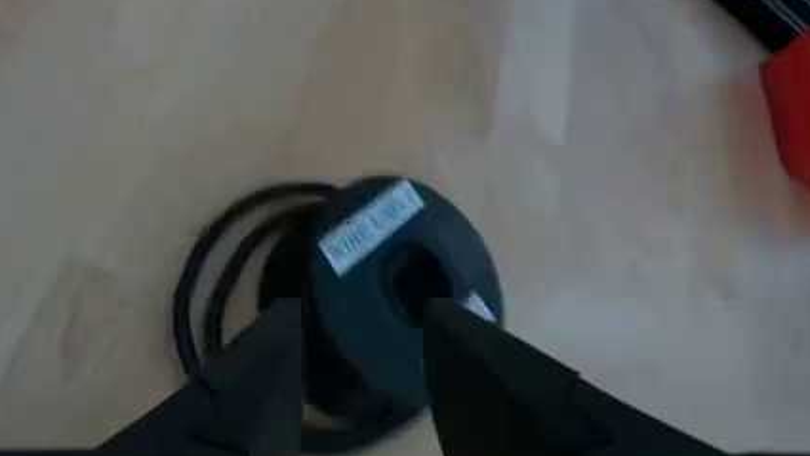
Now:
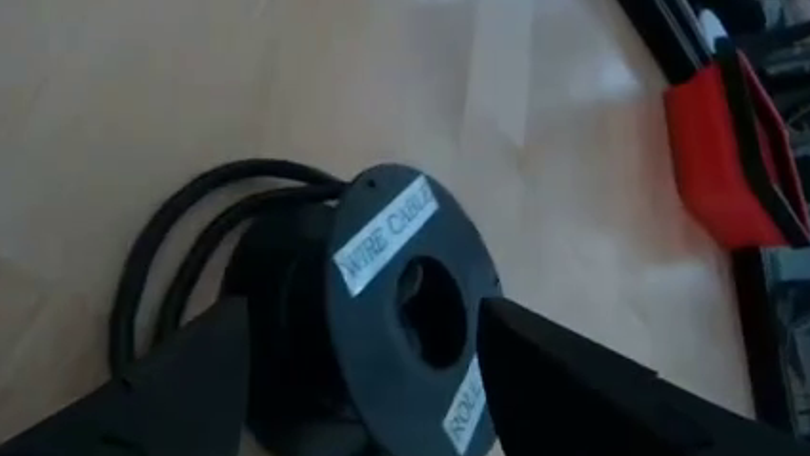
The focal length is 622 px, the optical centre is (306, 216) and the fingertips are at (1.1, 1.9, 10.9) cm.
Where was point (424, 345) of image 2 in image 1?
[409, 312]
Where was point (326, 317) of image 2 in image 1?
[315, 290]
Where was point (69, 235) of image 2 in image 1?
[144, 250]
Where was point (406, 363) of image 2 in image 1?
[391, 324]
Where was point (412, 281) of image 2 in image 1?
[398, 263]
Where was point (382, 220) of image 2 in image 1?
[365, 217]
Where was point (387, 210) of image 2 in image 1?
[370, 210]
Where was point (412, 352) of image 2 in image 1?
[399, 317]
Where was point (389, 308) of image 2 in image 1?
[377, 284]
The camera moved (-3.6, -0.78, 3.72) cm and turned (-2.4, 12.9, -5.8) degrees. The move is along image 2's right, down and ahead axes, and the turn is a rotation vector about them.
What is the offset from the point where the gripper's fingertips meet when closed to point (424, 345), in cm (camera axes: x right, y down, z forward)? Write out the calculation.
Same point in image 1: (409, 312)
Lens distortion: small
Corrected for the turn = (409, 312) rotated by (2.4, -12.9, 5.8) degrees = (259, 287)
Shift in x = 259 − 424 = -165 px
Pixels from centre = 259 − 306 = -47 px
Depth = (focal length × move right − pixels from centre × move ahead) ÷ shift = (622 × (-3.6) − (-47) × 3.72) ÷ (-165) = (-2239.2 − (-174.84)) ÷ (-165) = -2064.36 ÷ (-165) = 12.5 cm
Right of the camera = (x − centre x) × depth ÷ focal length = (424 − 306) × 12.5 ÷ 622 = 2.4 cm
Down from the camera = (y − centre y) × depth ÷ focal length = (345 − 216) × 12.5 ÷ 622 = 2.6 cm
From the fingertips = (right, down, depth) − fingertips = (2.4, 2.6, 12.5) − (1.1, 1.9, 10.9) = (1.3, 0.7, 1.6) cm
Is that point where the fingertips would close? maybe
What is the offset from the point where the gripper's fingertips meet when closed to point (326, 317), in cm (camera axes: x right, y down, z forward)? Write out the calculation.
Same point in image 1: (315, 290)
Lens distortion: small
Corrected for the turn = (315, 290) rotated by (2.4, -12.9, 5.8) degrees = (167, 258)
Shift in x = 167 − 326 = -159 px
Pixels from centre = 167 − 306 = -139 px
Depth = (focal length × move right − pixels from centre × move ahead) ÷ shift = (622 × (-3.6) − (-139) × 3.72) ÷ (-159) = (-2239.2 − (-517.08)) ÷ (-159) = -1722.12 ÷ (-159) = 10.8 cm
Right of the camera = (x − centre x) × depth ÷ focal length = (326 − 306) × 10.8 ÷ 622 = 0.3 cm
Down from the camera = (y − centre y) × depth ÷ focal length = (317 − 216) × 10.8 ÷ 622 = 1.8 cm
From the fingertips = (right, down, depth) − fingertips = (0.3, 1.8, 10.8) − (1.1, 1.9, 10.9) = (-0.8, -0.1, -0.1) cm
Is that point where the fingertips would close? yes
